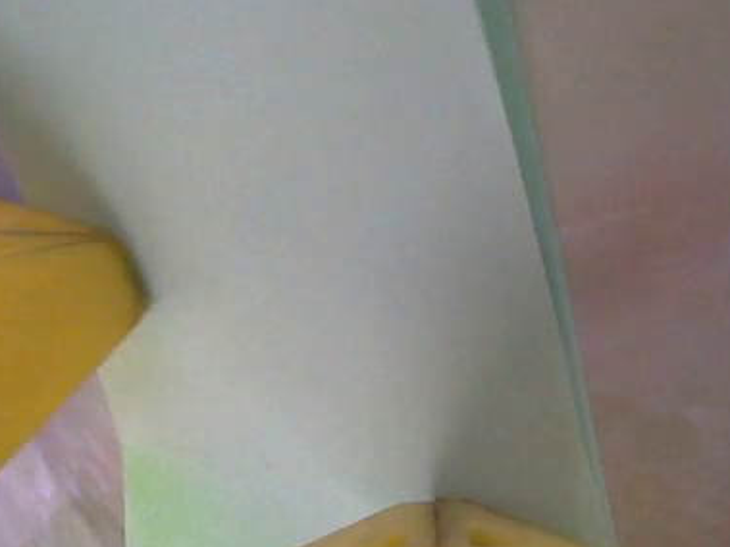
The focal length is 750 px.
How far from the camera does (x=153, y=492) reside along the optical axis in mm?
147

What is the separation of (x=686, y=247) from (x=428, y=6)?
0.033 meters

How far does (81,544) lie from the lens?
0.598ft

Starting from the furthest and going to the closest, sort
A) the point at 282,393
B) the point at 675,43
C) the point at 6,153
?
the point at 6,153, the point at 282,393, the point at 675,43

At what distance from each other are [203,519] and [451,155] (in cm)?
9.1

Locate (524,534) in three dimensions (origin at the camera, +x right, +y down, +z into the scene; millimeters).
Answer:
(17, 28, 80)

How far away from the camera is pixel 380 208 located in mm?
85

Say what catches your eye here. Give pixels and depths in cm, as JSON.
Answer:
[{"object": "paper", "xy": [286, 166], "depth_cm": 9.2}]

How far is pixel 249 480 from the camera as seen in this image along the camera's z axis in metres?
0.123

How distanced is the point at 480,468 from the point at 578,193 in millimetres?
37

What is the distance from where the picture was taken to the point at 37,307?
0.108m

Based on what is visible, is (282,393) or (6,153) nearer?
(282,393)

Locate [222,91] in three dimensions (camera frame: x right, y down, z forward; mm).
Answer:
(-18, -23, 96)

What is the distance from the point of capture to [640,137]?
62mm

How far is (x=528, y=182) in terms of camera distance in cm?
7.1

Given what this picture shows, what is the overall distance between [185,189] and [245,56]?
0.97 inches

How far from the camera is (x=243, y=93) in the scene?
93 millimetres

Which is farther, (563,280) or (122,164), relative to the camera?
(122,164)
